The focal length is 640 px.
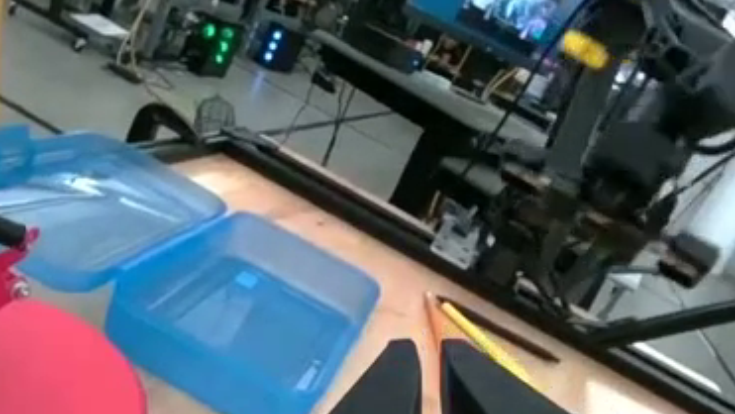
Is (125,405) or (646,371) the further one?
(646,371)

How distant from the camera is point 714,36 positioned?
535mm

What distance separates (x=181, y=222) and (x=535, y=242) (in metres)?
0.423

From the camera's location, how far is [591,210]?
1.657 ft

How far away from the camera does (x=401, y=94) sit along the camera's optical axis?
1.283 m

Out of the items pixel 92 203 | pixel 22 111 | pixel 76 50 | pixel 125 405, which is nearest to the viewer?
pixel 125 405

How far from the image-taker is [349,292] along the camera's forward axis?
52.8 centimetres

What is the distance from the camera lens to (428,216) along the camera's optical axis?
3.890ft

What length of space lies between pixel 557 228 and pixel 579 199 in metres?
0.032

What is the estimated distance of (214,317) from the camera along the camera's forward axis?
1.392 feet

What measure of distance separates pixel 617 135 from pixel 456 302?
0.905 ft

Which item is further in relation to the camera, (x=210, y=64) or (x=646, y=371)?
(x=210, y=64)

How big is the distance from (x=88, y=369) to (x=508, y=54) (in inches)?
54.45

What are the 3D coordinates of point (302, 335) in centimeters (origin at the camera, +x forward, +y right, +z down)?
(45.5, -4.7, 9.3)

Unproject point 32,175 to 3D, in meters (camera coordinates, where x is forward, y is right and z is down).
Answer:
(0.478, -0.251, -0.023)

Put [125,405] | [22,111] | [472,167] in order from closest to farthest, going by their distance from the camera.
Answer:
[125,405] < [472,167] < [22,111]

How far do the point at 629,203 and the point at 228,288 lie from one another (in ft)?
1.015

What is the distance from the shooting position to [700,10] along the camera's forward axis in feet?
1.927

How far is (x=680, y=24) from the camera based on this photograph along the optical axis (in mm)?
541

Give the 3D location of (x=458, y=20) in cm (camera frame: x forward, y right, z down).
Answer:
(133.1, 18.5, -37.7)

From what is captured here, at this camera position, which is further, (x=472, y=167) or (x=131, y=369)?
(x=472, y=167)

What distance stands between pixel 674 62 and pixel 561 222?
0.156m

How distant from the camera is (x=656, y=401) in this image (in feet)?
2.280
